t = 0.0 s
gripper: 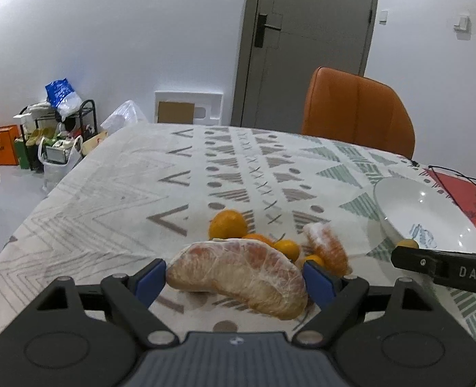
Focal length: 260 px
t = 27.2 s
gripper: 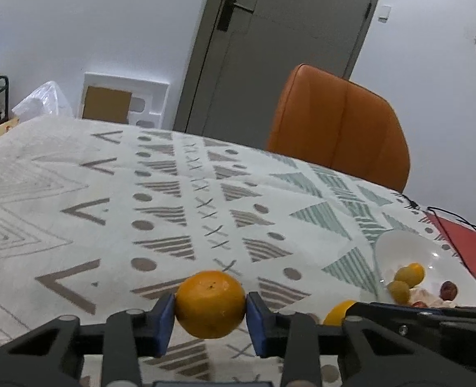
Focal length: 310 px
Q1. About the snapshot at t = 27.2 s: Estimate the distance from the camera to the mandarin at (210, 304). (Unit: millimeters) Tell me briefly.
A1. Depth: 126 mm.

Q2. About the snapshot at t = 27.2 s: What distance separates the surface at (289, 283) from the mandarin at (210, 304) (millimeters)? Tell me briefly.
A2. 132 mm or so.

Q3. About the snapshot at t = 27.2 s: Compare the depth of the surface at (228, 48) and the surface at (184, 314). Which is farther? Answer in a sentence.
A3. The surface at (228, 48) is the farther one.

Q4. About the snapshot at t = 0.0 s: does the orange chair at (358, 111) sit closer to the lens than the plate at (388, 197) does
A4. No

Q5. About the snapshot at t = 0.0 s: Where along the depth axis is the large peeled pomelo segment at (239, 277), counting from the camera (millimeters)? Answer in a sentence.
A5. I'd estimate 136 mm.

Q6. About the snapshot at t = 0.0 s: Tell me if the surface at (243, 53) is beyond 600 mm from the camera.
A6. Yes

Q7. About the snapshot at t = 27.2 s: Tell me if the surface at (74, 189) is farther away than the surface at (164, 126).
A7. No

